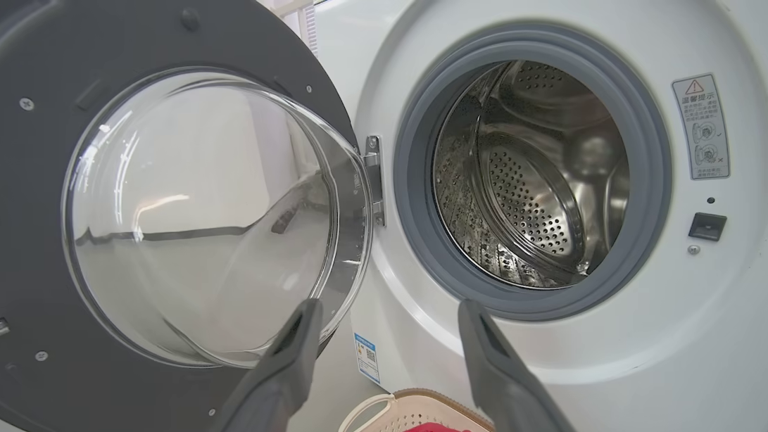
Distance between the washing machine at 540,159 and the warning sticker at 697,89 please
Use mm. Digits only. 446
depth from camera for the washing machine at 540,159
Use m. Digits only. 0.694
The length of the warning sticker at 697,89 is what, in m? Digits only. 0.082
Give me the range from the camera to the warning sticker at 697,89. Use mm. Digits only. 259
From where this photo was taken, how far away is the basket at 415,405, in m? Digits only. 0.567
